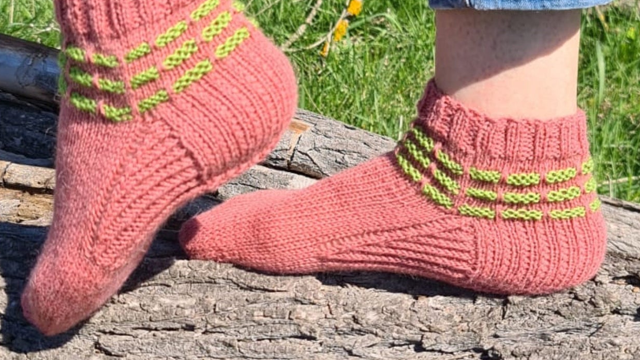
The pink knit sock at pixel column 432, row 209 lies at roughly 84 cm from the camera.
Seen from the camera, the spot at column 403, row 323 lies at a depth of 85 cm.
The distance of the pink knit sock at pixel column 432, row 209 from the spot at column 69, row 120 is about 22 cm.
